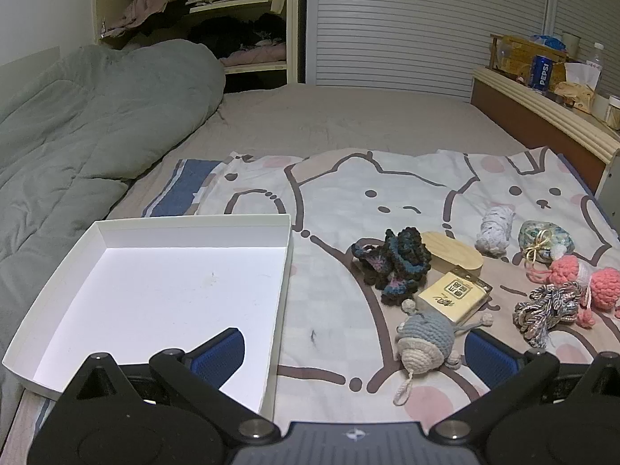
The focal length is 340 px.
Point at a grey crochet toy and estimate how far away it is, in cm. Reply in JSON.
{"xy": [427, 339], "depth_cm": 27.8}
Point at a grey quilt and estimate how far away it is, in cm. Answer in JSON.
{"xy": [87, 128], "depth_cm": 51.1}
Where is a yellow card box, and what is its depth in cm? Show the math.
Position in the image: (453, 298)
Edge pixels: (438, 280), (478, 310)
Size in pixels = √((478 - 438)² + (310 - 280)²) = 50 px
Physical size ≈ 5.4 cm
Depth = focal length × physical size / size in pixels = 340 × 5.4 / 50 = 36.7 cm
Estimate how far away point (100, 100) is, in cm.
60.5
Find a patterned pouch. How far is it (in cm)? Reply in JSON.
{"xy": [545, 238], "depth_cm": 40.8}
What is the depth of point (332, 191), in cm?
52.5
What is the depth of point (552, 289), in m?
0.321
